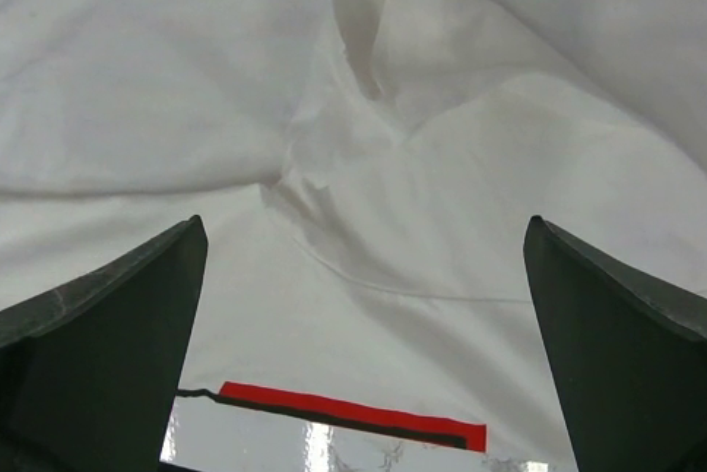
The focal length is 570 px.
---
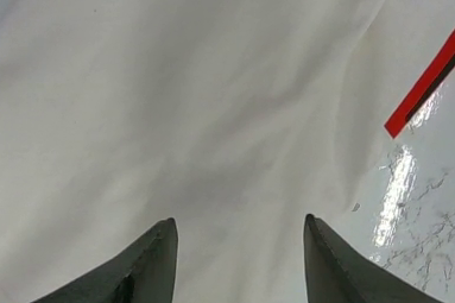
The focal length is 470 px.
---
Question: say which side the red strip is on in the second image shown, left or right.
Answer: right

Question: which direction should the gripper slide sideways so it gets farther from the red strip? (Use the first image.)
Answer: right

